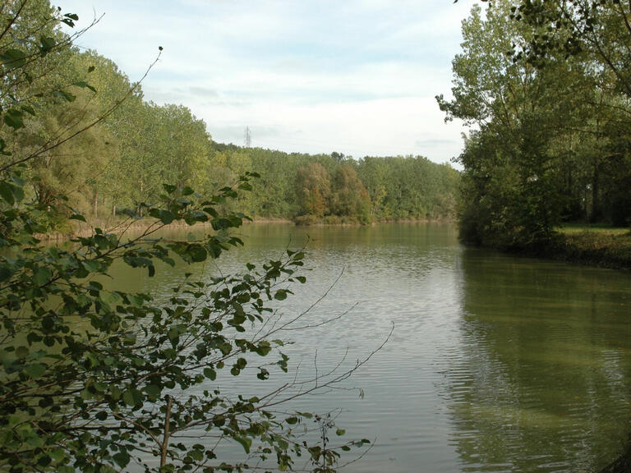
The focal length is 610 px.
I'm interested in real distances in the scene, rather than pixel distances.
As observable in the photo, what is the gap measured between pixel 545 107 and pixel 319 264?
13.3m

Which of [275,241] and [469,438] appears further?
[275,241]

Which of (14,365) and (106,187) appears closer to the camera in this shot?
(14,365)

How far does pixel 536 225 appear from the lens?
94.6 feet

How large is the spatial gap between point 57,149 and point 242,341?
81.1 feet

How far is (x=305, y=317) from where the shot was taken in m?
13.5

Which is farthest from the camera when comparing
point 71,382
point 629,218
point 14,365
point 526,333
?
point 629,218

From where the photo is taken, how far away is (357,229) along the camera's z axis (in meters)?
77.5

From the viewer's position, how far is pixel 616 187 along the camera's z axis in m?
27.1

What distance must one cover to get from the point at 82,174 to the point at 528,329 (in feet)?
80.0

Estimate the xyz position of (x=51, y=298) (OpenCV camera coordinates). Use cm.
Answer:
(-671, 157, 1538)

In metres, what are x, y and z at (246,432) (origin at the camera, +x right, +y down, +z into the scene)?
(-0.35, 0.98, 3.02)

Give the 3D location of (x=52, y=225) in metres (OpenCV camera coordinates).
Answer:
(-1.76, -0.07, 4.07)

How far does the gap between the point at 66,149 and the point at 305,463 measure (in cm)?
2520

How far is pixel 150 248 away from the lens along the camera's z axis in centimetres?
321

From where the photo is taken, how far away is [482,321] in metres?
13.3

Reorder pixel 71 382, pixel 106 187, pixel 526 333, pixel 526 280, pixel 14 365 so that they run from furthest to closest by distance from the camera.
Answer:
pixel 106 187 → pixel 526 280 → pixel 526 333 → pixel 71 382 → pixel 14 365

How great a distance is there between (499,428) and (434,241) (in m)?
41.5

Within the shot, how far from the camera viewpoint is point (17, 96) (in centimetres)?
350

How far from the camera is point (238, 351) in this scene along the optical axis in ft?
10.9

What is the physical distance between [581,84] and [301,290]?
11.5 meters

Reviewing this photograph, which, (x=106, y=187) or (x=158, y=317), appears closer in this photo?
(x=158, y=317)

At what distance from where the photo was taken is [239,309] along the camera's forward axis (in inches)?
124
